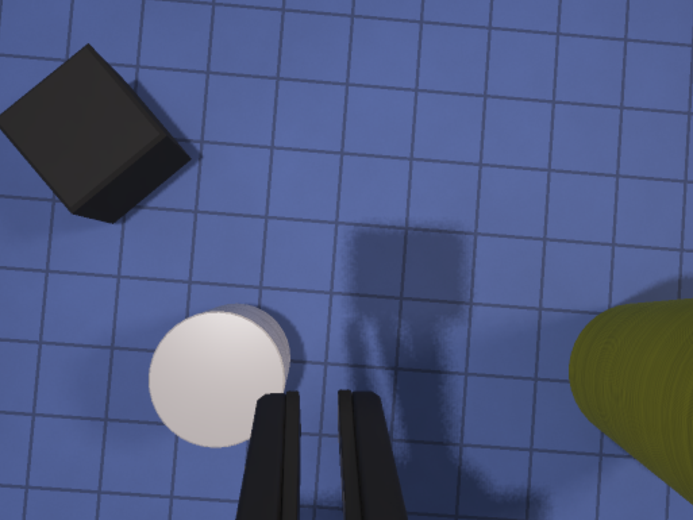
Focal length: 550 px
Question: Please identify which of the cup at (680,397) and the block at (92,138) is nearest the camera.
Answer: cup

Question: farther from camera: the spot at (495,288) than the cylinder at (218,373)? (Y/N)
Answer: Y.

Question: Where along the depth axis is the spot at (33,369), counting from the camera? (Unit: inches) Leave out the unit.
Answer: 8.4

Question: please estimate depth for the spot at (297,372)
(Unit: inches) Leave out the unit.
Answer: 8.7

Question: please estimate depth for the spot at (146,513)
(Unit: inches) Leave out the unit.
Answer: 8.5

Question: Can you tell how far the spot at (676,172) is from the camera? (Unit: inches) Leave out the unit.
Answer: 9.1

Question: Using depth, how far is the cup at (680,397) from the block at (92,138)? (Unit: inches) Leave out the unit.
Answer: 7.5

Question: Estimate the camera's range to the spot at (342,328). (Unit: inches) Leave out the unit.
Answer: 8.7

